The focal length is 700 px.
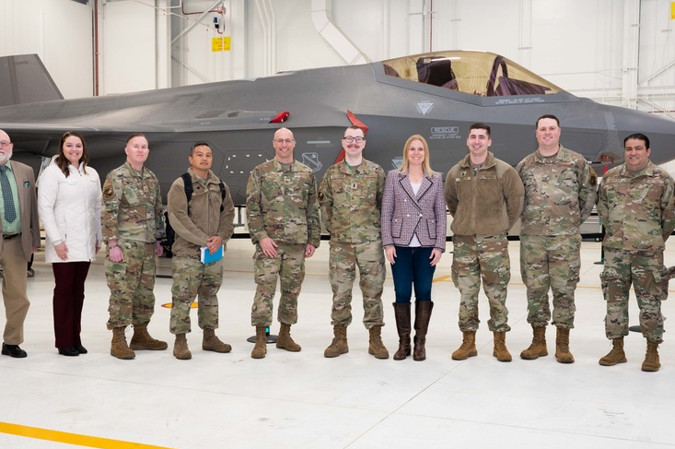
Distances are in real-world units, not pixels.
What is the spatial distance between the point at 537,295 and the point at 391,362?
1.28m

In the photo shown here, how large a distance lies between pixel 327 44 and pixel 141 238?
16.6 meters

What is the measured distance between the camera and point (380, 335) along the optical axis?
605 cm

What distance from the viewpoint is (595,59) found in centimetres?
1840

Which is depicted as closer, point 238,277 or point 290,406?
point 290,406

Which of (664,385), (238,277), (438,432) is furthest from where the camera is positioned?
(238,277)

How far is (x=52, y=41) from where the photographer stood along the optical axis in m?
21.8

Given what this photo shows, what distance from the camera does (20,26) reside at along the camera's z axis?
67.7ft

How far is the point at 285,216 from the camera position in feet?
18.4

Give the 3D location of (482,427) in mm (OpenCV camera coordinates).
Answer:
(814, 1135, 3910)

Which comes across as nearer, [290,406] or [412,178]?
[290,406]

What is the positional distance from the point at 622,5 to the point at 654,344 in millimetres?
15207

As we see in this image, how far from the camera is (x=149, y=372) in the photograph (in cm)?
508

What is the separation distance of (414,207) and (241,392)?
1906 millimetres

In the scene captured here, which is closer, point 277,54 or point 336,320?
point 336,320

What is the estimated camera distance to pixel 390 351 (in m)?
5.84

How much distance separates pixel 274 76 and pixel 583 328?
18.6 feet

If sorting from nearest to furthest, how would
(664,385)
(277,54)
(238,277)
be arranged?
(664,385) < (238,277) < (277,54)

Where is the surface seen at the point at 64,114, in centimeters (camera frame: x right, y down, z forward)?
(-477, -192, 1212)

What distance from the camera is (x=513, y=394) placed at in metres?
4.58

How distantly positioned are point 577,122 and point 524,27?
11.2 metres

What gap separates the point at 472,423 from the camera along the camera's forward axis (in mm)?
3971

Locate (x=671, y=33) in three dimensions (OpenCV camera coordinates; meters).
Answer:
(8.41, -4.80, 17.77)
